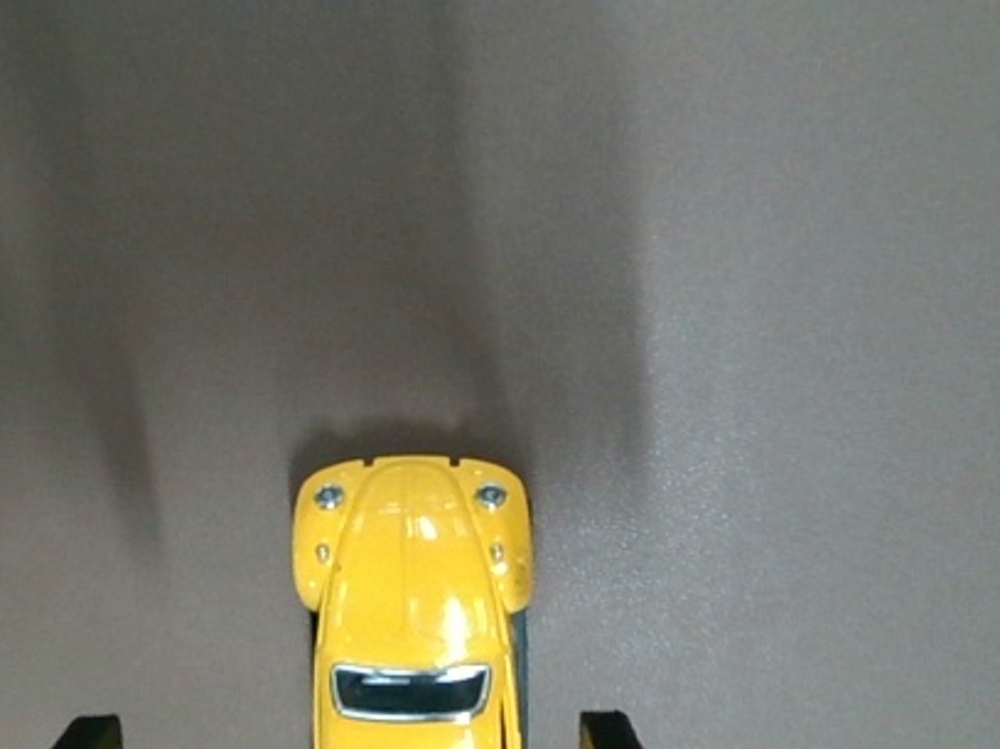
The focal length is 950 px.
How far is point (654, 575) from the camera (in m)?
0.195
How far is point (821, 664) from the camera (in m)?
0.198
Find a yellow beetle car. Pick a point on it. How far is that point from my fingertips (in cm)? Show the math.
Where the fingertips would meet: pixel (353, 740), depth: about 16.4 cm
Yellow beetle car: pixel (414, 543), depth: about 17.1 cm
Forward = object depth - fingertip depth = 17.1 - 16.4 = 0.7 cm
Right of the fingertips: about 1.0 cm
Down from the fingertips: about -3.3 cm
Straight-line distance = sqrt(forward^2 + right^2 + down^2) = sqrt(0.7^2 + 1.0^2 + (-3.3)^2) = 3.5 cm
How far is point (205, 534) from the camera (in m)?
0.198
